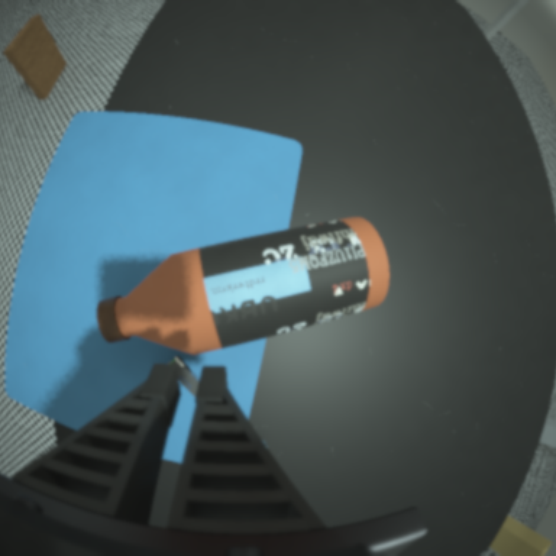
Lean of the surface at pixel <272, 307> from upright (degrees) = 66
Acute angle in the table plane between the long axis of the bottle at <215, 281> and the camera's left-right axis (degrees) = 14
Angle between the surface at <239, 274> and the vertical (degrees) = 76
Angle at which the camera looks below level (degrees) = 78
